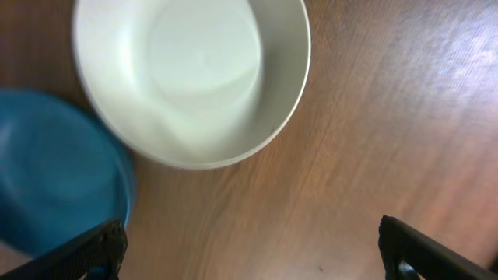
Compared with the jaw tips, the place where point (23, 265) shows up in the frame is lower.
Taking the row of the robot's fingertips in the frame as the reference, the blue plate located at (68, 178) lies above it.
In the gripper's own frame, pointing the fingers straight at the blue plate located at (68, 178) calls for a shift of 22.8 centimetres left and 10.6 centimetres down.
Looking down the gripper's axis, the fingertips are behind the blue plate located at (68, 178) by 19.5 centimetres.
